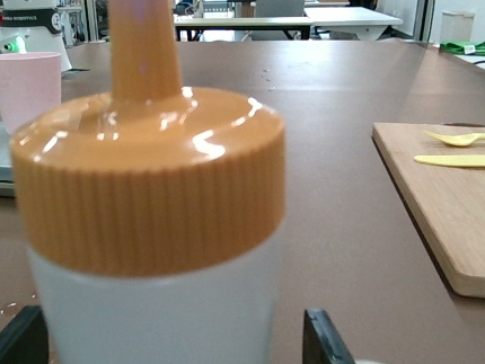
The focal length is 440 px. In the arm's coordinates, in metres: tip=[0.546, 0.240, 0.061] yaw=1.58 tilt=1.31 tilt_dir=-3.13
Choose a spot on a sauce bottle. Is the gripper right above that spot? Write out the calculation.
Sauce bottle: at (155, 258)
Where the gripper would land: below the picture
Error right in the picture ≈ 0.002 m
Error up in the picture ≈ -0.061 m, after correcting for the viewing angle (in raw pixels, the point is above the landing spot)
Picture right, in the arm's axes = (cos(yaw), sin(yaw)) = (cos(1.58), sin(1.58)) = (-0.009, 1.000)
Picture up, in the arm's axes = (-sin(yaw), cos(yaw)) = (-1.000, -0.009)
Move = error right * picture right + error up * picture up = 0.002 * (-0.009, 1.000) + (-0.061) * (-1.000, -0.009) = (0.061, 0.003) m
New position = tip + move = (0.546, 0.240) + (0.061, 0.003) = (0.607, 0.243) m
Length of the move = sqrt(0.061^2 + 0.003^2) = 0.061 m
Lined up (within 0.02 m)? 0.061 >= 0.02, so no
